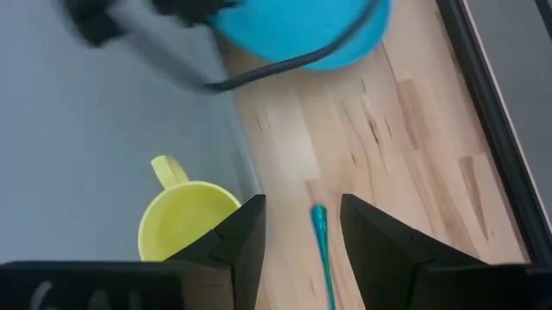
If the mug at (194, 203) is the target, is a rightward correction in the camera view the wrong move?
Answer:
yes
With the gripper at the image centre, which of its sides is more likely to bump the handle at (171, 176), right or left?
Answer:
left
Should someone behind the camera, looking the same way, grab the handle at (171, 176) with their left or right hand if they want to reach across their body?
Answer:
right
